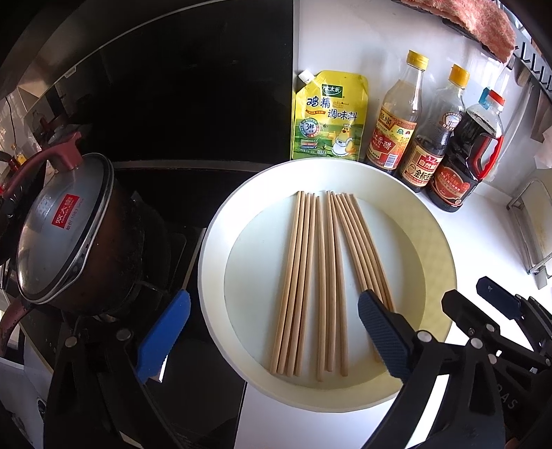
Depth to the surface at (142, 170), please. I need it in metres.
0.391

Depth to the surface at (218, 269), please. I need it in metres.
0.227

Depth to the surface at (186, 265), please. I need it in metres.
0.271

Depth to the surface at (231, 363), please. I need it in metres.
0.140

